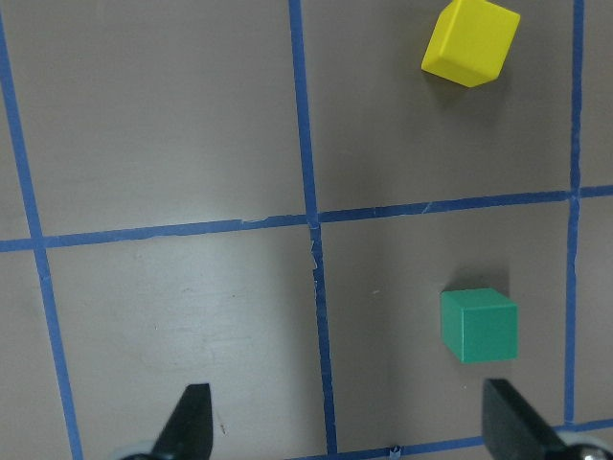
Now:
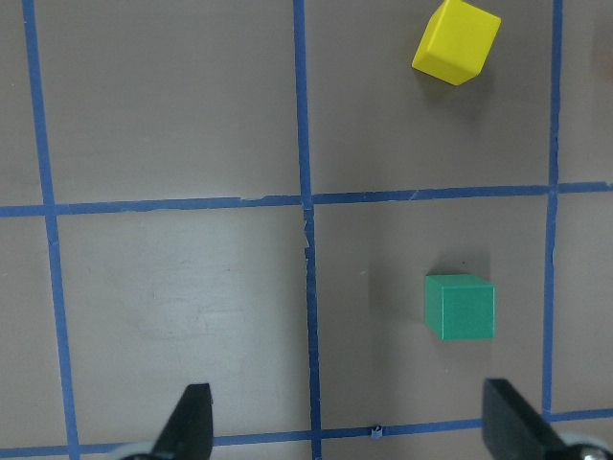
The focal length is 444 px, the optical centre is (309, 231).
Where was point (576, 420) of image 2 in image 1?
[599, 429]
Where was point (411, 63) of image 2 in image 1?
[420, 65]
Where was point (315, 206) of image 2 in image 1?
[322, 225]
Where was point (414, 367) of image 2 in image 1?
[432, 386]
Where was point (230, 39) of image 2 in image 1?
[221, 49]
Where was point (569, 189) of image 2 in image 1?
[592, 193]
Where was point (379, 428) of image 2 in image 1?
[398, 449]
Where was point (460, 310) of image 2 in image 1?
[481, 331]
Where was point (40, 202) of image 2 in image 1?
[27, 235]
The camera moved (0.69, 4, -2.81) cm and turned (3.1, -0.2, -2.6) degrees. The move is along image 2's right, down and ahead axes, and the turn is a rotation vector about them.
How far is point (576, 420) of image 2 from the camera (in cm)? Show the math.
Match in image 1: (599, 429)
Lens distortion: small
Corrected for the turn = (599, 429) rotated by (-3.1, 0.2, 2.6) degrees = (599, 473)
Parallax in y = 473 − 420 = 53 px
Pixels from centre = 473 − 231 = 242 px
Depth = (focal length × move down − pixels from centre × move ahead) ÷ parallax = (444 × 4 − 242 × (-2.81)) ÷ 53 = (1776 − (-680.02)) ÷ 53 = 2456.02 ÷ 53 = 46.3 cm
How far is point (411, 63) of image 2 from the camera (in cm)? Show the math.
Match in image 1: (420, 65)
Lens distortion: small
Corrected for the turn = (420, 65) rotated by (-3.1, 0.2, 2.6) degrees = (426, 97)
Parallax in y = 97 − 63 = 34 px
Pixels from centre = 97 − 231 = -134 px
Depth = (focal length × move down − pixels from centre × move ahead) ÷ parallax = (444 × 4 − (-134) × (-2.81)) ÷ 34 = (1776 − 376.54) ÷ 34 = 1399.46 ÷ 34 = 41.2 cm
